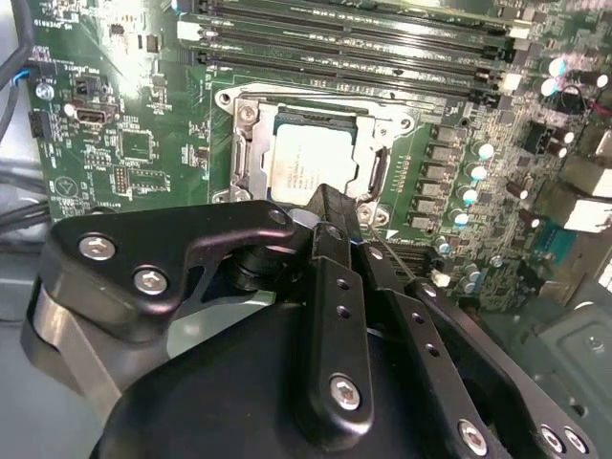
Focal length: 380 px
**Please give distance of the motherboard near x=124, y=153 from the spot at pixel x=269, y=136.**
8.0 centimeters

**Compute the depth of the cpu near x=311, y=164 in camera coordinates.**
20.2 centimeters

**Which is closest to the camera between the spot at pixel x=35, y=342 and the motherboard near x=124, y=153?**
the spot at pixel x=35, y=342

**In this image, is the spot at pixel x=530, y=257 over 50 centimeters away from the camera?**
no

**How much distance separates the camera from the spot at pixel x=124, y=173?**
20.8 centimeters

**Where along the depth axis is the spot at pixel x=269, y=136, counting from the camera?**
19.5 centimeters

